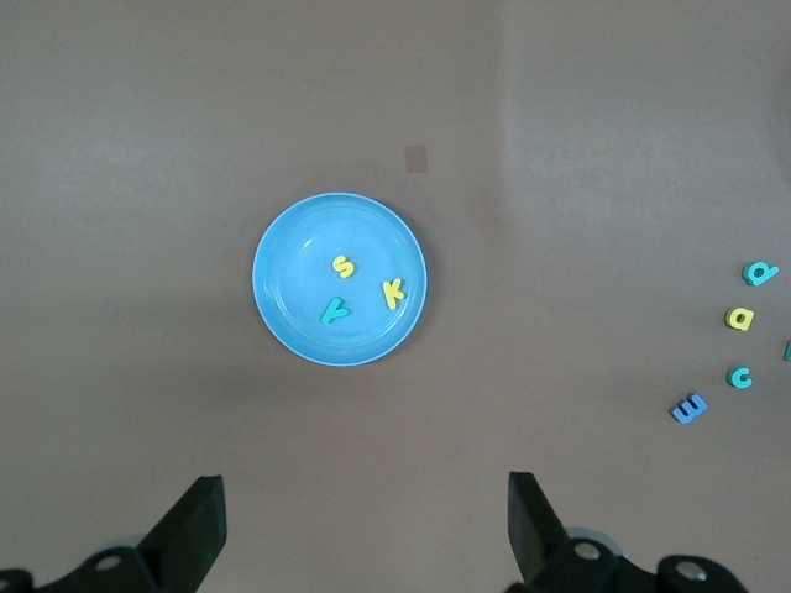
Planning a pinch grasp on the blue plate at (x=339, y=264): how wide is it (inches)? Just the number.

7.8

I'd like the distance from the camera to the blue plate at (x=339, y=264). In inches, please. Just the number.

21.8

